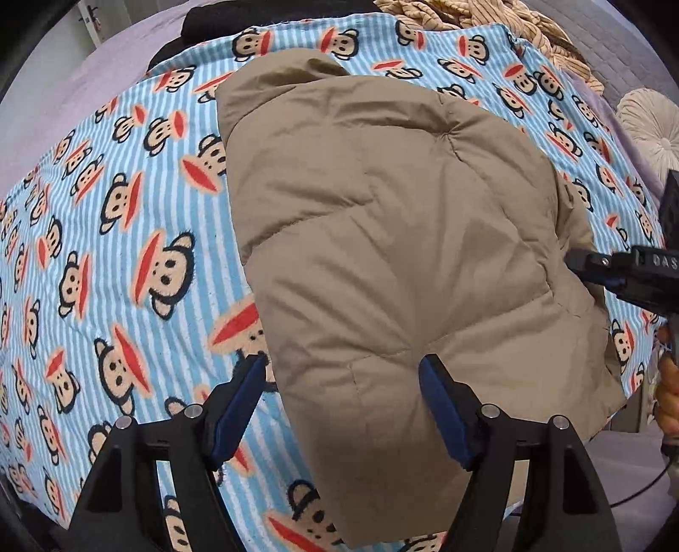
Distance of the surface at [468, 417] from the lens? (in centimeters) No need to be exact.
Along the camera's viewing axis, the surface at [468, 417] is 6 cm out.
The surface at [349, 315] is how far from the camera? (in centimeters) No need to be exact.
In camera coordinates, the surface at [349, 315] has a depth of 11 cm.
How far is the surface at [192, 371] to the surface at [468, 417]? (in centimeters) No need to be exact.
A string stretched from the surface at [192, 371] to the surface at [468, 417] would measure 20 cm.
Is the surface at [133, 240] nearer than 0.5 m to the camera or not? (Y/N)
Y
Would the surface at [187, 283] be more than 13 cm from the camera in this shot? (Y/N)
Y
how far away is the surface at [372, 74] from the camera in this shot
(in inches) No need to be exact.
The z-distance from the camera to the surface at [372, 74] is 12 in.
